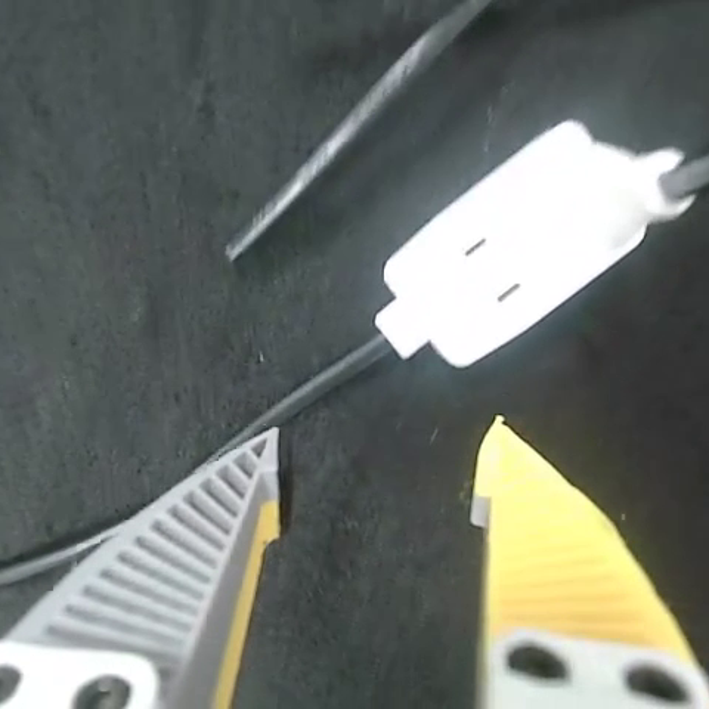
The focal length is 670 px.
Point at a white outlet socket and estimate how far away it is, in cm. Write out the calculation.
Pixel: (514, 265)
Edges: (483, 179), (571, 295)
Size in the image = √((571 − 483)² + (295 − 179)²) = 146 px
Physical size ≈ 3.0 cm
Distance = focal length × physical size / size in the image = 670 × 3.0 / 146 = 13.8 cm
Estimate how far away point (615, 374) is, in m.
0.163
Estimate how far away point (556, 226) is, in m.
0.134
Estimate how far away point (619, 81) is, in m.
0.152
